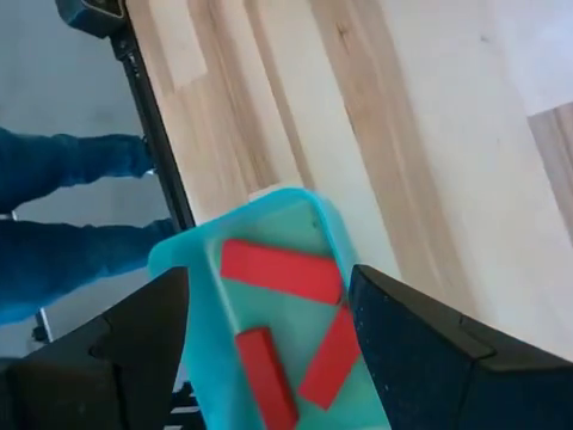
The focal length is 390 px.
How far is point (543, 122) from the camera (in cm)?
21.0
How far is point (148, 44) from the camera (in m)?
0.325
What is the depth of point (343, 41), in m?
0.254
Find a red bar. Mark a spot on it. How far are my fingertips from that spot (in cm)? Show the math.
Where the fingertips would meet: at (269, 285), depth: about 10.9 cm
Red bar: at (272, 394), depth: about 28.9 cm
Ahead = object depth - fingertip depth = 28.9 - 10.9 = 18.0 cm
Right of the fingertips: about 2.0 cm
Down from the fingertips: about 11.3 cm
Straight-line distance = sqrt(ahead^2 + right^2 + down^2) = sqrt(18.0^2 + 2.0^2 + 11.3^2) = 21.3 cm
